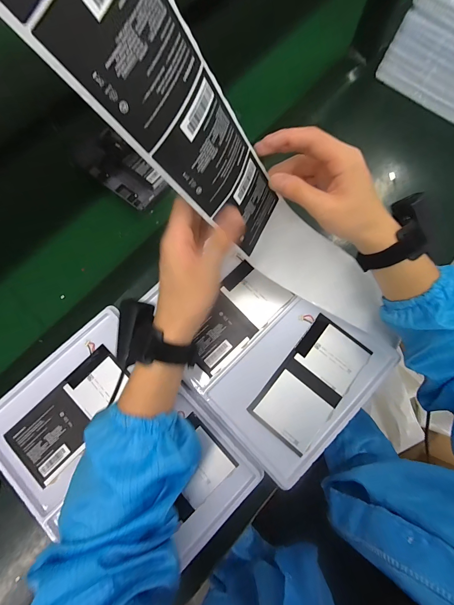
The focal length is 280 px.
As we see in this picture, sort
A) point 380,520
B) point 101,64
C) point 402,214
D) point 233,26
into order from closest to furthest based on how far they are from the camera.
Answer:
point 101,64
point 380,520
point 402,214
point 233,26

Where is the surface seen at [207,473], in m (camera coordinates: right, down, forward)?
(-0.026, 0.227, 0.373)

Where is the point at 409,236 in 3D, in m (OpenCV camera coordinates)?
(0.183, -0.066, 0.282)

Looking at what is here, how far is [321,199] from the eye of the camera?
27.4cm

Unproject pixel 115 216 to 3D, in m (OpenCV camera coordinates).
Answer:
(-0.191, -0.148, 0.483)

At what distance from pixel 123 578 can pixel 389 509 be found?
24.5 centimetres

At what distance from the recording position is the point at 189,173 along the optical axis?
0.23m

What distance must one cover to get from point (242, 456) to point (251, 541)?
14.2cm

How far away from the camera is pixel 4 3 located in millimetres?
128

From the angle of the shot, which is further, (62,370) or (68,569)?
(62,370)

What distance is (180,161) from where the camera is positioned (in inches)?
8.63

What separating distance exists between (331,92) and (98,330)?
611 mm

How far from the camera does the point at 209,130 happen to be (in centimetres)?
22.5

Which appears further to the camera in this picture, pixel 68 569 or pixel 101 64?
pixel 68 569

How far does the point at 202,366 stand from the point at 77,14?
0.34 meters

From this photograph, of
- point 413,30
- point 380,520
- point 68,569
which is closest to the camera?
point 68,569

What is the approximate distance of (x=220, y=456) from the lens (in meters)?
0.38

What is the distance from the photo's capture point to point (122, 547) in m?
0.24

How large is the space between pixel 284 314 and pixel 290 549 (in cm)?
28.5

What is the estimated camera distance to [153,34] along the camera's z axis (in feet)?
0.56

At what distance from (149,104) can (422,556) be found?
38.9 cm

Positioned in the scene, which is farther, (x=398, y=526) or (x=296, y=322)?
(x=296, y=322)

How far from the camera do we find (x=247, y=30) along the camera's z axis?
32.01 inches
